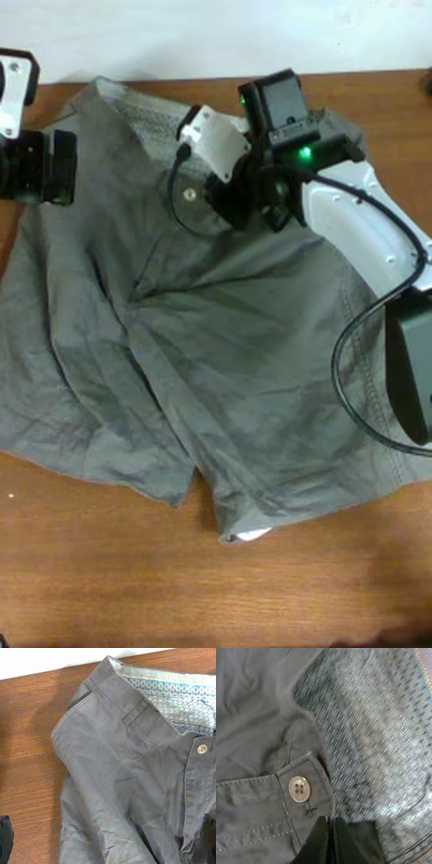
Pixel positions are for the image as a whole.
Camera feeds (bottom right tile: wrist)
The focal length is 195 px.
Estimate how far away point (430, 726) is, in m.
0.164
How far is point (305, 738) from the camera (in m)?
0.146
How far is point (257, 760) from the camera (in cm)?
13.9
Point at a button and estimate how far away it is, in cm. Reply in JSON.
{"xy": [299, 788], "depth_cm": 13.3}
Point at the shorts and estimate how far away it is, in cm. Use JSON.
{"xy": [230, 738], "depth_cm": 14.0}
